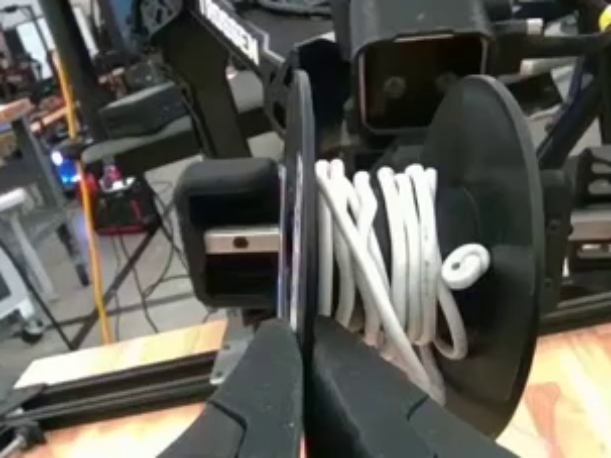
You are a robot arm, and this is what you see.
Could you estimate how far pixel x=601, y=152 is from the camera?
approximately 9.5in

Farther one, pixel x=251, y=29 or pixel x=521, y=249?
pixel x=251, y=29

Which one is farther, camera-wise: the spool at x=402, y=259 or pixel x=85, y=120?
pixel x=85, y=120

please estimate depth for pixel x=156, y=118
approximately 42.1in

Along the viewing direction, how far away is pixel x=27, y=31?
approximately 176.6in

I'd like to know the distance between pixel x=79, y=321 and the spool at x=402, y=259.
approximately 109.2in

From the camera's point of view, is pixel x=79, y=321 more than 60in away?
yes

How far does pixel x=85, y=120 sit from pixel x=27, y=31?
approximately 155.8in

